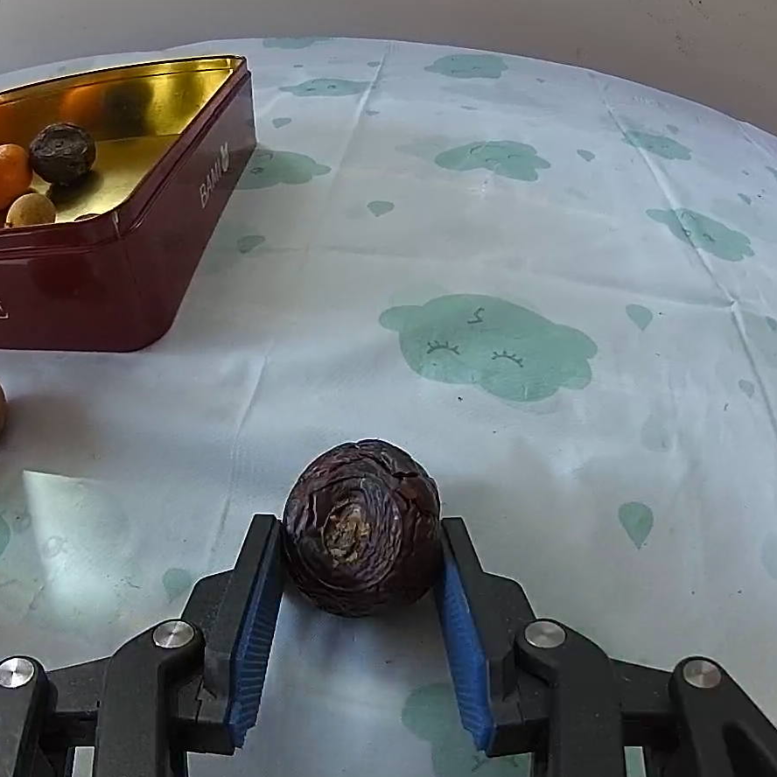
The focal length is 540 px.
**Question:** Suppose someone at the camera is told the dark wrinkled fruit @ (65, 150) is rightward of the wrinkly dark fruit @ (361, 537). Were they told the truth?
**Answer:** no

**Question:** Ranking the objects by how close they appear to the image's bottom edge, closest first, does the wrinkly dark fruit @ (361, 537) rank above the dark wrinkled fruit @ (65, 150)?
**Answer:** yes

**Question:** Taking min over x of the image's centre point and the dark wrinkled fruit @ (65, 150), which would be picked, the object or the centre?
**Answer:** the object

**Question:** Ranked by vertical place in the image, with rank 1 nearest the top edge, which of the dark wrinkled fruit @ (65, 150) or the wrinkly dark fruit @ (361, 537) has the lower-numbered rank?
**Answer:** the dark wrinkled fruit

